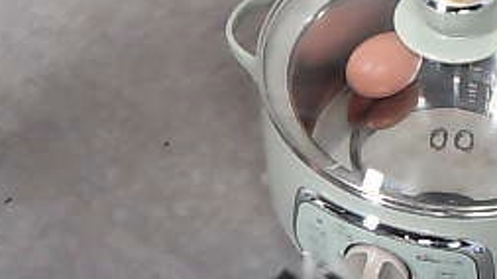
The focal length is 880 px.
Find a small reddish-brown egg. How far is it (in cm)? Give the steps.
Position in the image: (382, 67)
Edge pixels: (358, 46), (401, 89)
Size in the image = sqrt((401 - 358)^2 + (89 - 46)^2) = 61 px
Real size ≈ 4.2 cm
Distance from the camera = focal length * real size / size in the image = 880 * 4.2 / 61 = 60.6 cm
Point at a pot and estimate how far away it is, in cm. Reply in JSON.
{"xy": [468, 221], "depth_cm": 46.1}
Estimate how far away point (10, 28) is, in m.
0.77
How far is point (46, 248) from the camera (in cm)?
62.3
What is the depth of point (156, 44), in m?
0.75
